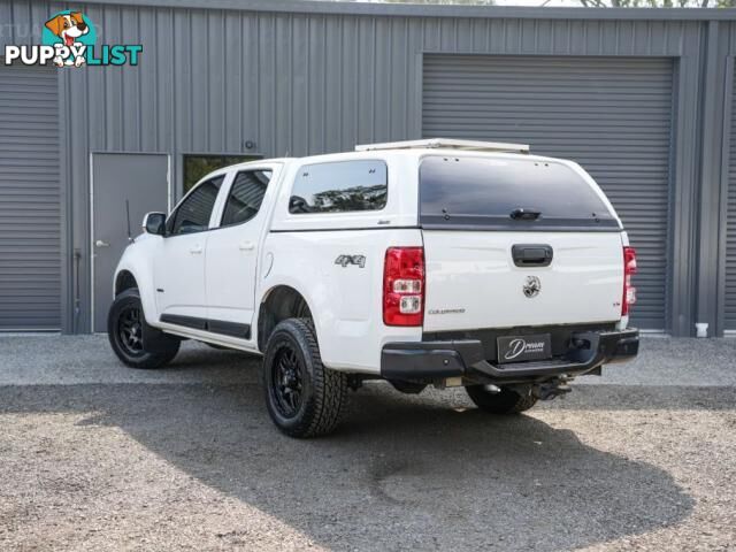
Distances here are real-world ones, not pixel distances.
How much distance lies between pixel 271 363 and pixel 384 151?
178 cm

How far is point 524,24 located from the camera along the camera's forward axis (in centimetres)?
1114

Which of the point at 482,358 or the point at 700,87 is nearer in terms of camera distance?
the point at 482,358

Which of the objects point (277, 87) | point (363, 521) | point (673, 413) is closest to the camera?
point (363, 521)

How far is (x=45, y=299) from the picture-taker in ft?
36.2

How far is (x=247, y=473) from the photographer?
5.02 metres

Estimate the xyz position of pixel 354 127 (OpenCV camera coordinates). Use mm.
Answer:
(-182, -2047, 11102)

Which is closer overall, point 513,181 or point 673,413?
point 513,181

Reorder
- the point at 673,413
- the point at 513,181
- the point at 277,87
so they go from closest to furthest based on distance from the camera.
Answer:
1. the point at 513,181
2. the point at 673,413
3. the point at 277,87

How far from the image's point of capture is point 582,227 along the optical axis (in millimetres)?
5453

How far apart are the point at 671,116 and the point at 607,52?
4.28 feet

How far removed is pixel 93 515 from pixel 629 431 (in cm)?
392

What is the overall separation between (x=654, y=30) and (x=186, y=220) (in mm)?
7344

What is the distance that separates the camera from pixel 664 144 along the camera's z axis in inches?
452

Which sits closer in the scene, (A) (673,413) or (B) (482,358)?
(B) (482,358)

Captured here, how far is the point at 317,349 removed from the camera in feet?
18.2

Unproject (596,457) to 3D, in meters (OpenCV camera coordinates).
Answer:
(1.55, 1.23, 5.47)

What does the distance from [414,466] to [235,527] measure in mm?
1472

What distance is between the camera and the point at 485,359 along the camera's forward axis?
508 cm

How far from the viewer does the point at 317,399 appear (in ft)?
18.0

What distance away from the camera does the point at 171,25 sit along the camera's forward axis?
1080cm

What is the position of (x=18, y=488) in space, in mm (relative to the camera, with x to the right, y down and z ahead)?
(-2029, 1234, 4695)

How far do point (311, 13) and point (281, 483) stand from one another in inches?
304
